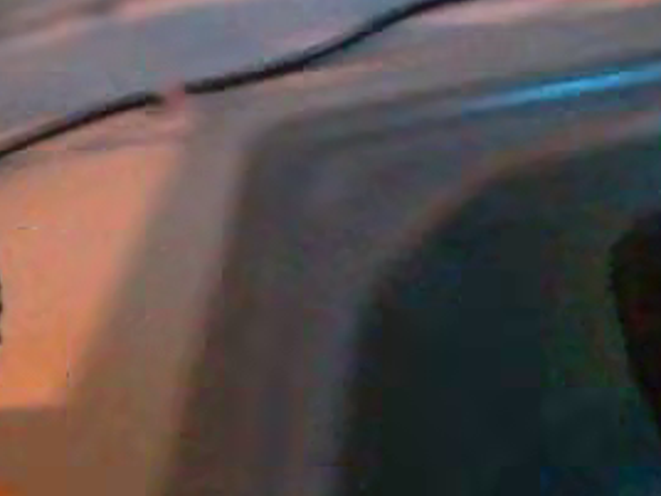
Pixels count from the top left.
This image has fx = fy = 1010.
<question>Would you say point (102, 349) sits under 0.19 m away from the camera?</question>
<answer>Nope</answer>
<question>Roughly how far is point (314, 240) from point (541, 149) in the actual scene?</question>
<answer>0.076 m</answer>
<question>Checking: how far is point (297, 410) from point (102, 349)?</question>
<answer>0.062 m</answer>
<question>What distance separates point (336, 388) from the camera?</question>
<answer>0.226 m</answer>
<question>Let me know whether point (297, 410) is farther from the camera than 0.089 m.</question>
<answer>Yep</answer>
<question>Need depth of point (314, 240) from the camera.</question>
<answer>0.278 m</answer>
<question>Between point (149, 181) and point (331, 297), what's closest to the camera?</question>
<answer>Point (331, 297)</answer>
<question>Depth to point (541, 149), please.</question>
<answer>0.301 m</answer>
